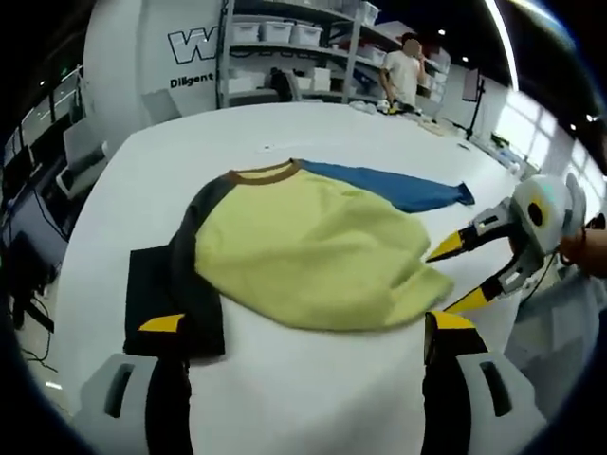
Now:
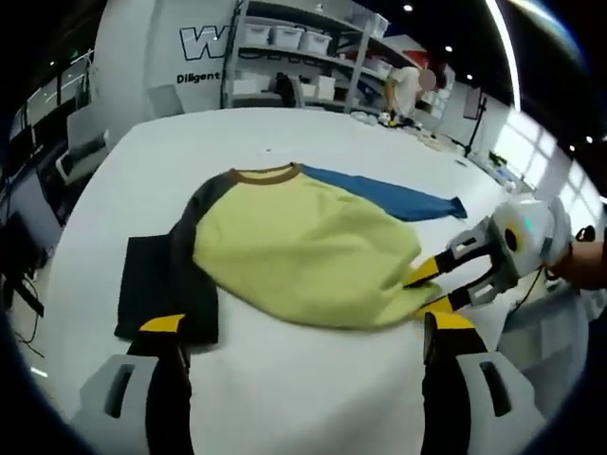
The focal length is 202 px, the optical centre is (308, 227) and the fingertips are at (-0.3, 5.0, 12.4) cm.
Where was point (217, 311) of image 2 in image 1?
[222, 320]
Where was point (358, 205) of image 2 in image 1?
[362, 199]
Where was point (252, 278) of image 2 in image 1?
[256, 284]
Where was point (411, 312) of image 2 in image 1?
[421, 310]
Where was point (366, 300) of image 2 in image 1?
[374, 300]
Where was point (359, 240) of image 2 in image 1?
[366, 237]
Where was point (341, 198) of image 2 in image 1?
[345, 193]
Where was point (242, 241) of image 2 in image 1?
[243, 245]
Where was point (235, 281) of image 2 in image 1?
[238, 288]
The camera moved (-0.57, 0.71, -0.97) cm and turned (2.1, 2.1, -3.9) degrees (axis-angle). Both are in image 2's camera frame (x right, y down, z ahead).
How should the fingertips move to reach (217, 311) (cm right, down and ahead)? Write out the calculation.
In image 1: (222, 320)
Lens distortion: too large to triangulate
Depth by eye ~ 14.5 cm
Right of the camera ~ -7.5 cm
Down from the camera ~ 7.0 cm
Offset = (right, down, depth) - fingertips = (-7.5, 7.0, 14.5) - (-0.3, 5.0, 12.4) = (-7.2, 2.0, 2.1) cm
Between the fingers? no
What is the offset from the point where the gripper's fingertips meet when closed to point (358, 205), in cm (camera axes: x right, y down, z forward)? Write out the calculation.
In image 1: (362, 199)
Lens distortion: small
Corrected for the turn = (362, 199) rotated by (-2.1, -2.1, 3.9) degrees = (355, 210)
Shift in y = 210 - 205 = 5 px, too small to triangulate
Depth by eye ~ 24.0 cm
Right of the camera ~ 6.1 cm
Down from the camera ~ -2.7 cm
Offset = (right, down, depth) - fingertips = (6.1, -2.7, 24.0) - (-0.3, 5.0, 12.4) = (6.4, -7.7, 11.6) cm
Between the fingers? no
